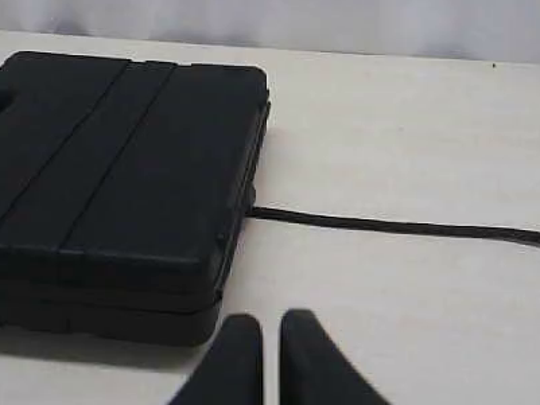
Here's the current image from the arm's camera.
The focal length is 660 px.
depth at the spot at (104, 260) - 30.5 centimeters.
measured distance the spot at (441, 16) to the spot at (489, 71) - 7.1 centimeters.
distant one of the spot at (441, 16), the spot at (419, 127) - The spot at (441, 16).
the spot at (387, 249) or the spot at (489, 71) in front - The spot at (387, 249).
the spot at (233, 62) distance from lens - 66.5 centimeters.
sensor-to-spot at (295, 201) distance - 45.7 centimeters.
